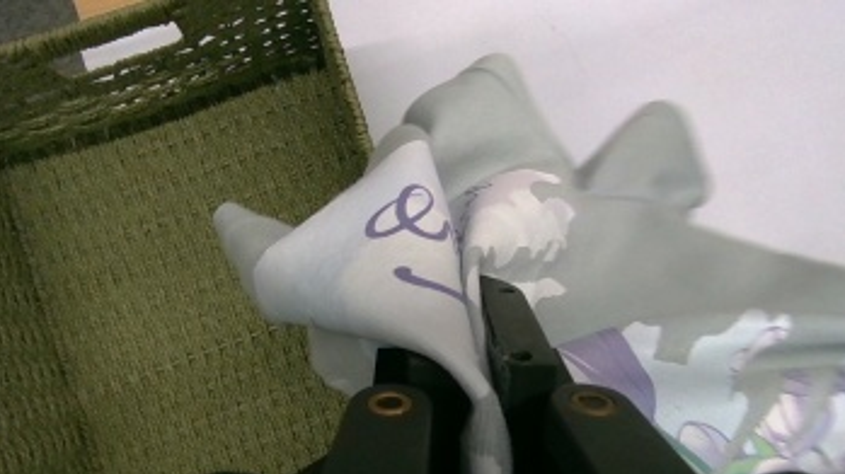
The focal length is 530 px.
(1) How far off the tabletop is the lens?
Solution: 15.6 inches.
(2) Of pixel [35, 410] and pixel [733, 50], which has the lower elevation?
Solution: Pixel [733, 50].
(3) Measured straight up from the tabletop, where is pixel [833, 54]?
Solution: 0.0 inches.
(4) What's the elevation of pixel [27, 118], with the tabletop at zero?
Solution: 1.9 inches.
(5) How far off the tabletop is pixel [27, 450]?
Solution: 2.7 inches.
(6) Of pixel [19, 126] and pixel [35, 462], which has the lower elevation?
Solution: Pixel [19, 126].
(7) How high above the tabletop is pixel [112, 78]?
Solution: 2.2 inches.
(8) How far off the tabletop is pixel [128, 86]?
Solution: 1.9 inches.
